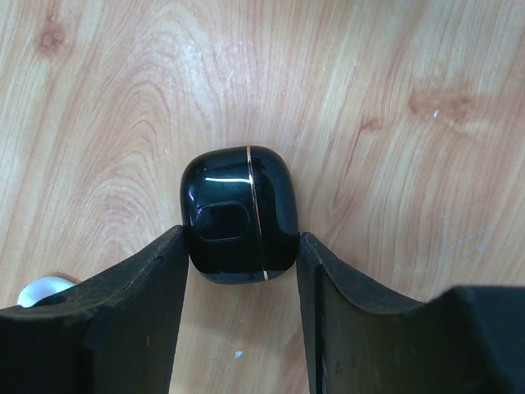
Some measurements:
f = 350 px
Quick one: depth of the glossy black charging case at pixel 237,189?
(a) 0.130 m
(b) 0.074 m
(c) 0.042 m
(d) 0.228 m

(a)

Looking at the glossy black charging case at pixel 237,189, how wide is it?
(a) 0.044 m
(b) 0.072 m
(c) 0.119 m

(a)

